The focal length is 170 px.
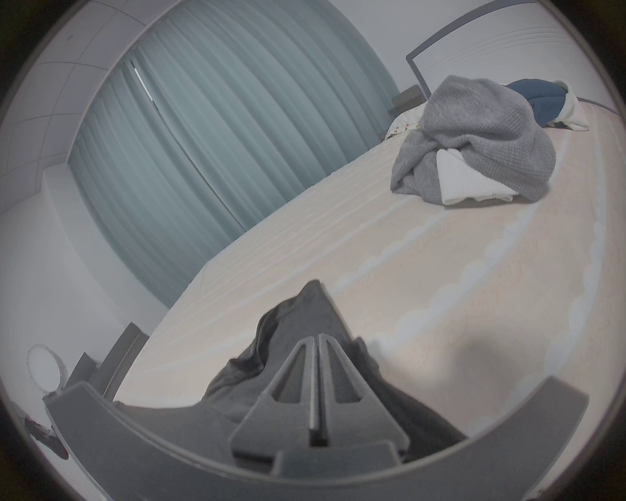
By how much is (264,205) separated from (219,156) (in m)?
0.529

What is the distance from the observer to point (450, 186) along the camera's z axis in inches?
5.48

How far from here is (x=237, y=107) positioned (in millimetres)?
937

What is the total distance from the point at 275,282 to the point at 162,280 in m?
2.173

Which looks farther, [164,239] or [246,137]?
[164,239]

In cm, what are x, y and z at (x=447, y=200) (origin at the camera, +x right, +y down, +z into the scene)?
(14.0, -5.1, 14.2)

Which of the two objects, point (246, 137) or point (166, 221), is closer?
point (246, 137)

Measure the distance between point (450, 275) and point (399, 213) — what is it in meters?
0.122

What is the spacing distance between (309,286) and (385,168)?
1.310 ft

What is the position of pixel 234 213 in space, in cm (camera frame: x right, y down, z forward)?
(-62.8, -29.9, 128.1)

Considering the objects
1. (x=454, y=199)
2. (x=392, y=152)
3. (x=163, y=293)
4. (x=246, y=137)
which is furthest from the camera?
(x=163, y=293)

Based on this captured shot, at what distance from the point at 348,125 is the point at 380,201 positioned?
3.871 ft

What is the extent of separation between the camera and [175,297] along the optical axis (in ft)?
5.571

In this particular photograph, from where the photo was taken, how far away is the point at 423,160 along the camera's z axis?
19.2 cm

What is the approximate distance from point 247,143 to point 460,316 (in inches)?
55.36

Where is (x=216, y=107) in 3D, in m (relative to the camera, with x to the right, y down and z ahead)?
(-0.710, -1.060, 0.913)

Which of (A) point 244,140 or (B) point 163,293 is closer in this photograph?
(A) point 244,140

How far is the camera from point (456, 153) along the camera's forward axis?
134 mm

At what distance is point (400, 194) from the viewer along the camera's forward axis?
243mm

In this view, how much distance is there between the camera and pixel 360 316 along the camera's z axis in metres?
0.124

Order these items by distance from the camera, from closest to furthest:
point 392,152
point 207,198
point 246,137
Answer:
point 392,152, point 246,137, point 207,198

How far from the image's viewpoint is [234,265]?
1.702ft

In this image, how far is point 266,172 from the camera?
1.168m
